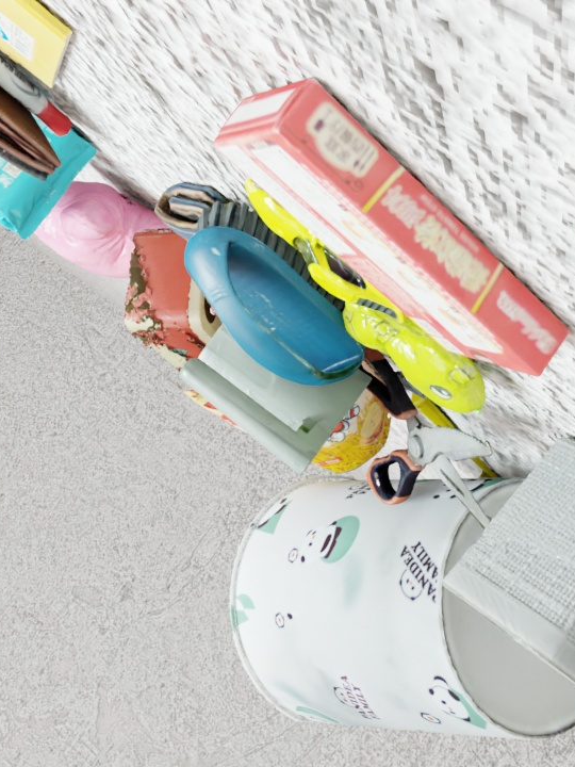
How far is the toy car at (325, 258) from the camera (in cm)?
47.7
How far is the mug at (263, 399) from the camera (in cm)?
66.3
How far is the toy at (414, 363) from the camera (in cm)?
56.1
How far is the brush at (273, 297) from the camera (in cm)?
59.5
